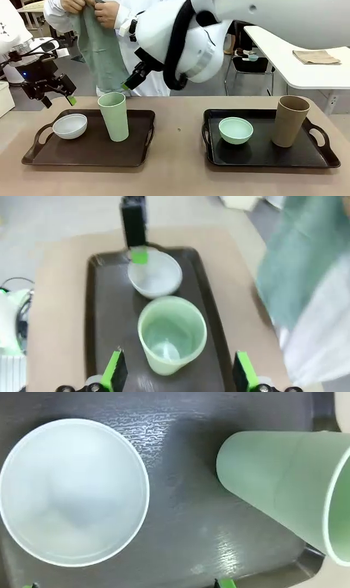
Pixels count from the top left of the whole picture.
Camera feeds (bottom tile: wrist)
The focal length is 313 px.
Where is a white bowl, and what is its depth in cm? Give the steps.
Location: (71, 491)
Edge pixels: (20, 440), (126, 545)
Size in the image = √((126 - 20)² + (545 - 440)²) = 149 px
True size ≈ 11.8 cm
Depth = focal length × true size / size in the image = 313 × 11.8 / 149 = 24.8 cm
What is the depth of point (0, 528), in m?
0.268
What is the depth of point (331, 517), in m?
0.228
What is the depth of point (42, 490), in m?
0.266
